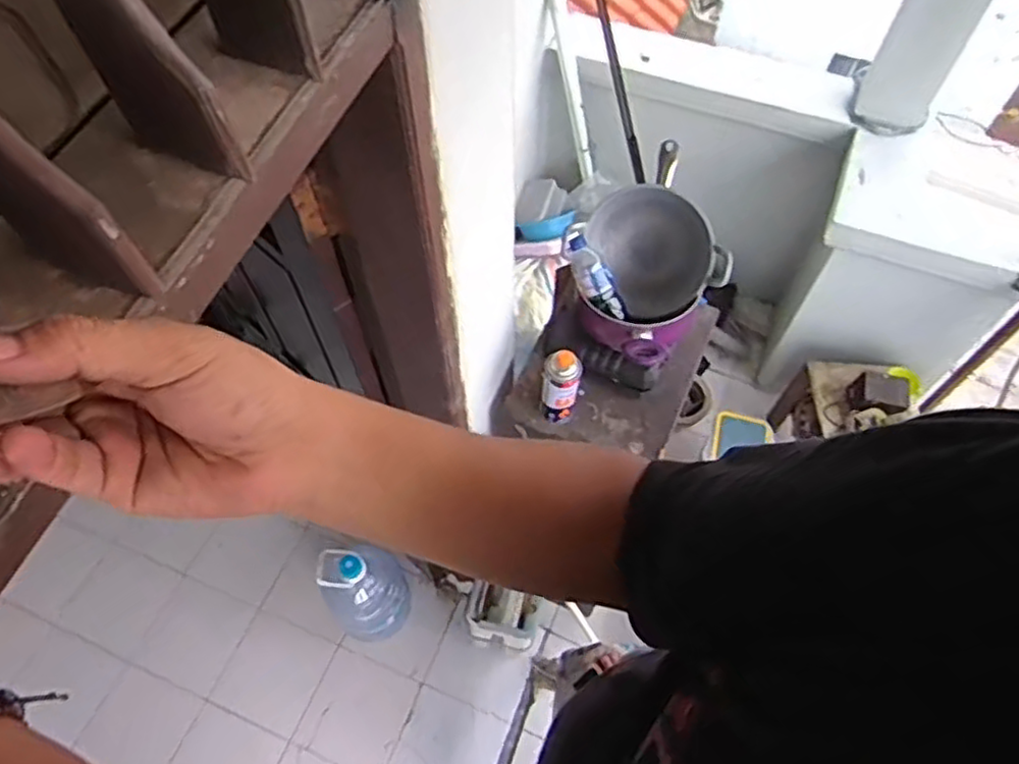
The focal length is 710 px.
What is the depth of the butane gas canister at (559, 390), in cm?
136.1
